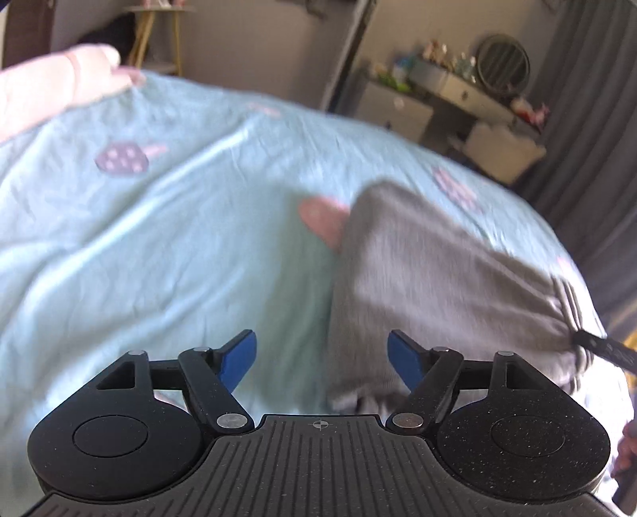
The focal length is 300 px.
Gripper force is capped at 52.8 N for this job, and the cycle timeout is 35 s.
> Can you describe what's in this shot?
A gripper's black jaws with blue pads are over a bed with a light blue patterned sheet and a folded grey cloth, with a dressing table and dark curtain behind.
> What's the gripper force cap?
52.8 N
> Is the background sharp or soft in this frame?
Soft and a bit blurry
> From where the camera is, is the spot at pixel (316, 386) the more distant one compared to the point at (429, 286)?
no
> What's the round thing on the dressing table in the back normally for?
It's a mirror, used for checking your face while grooming or doing makeup.
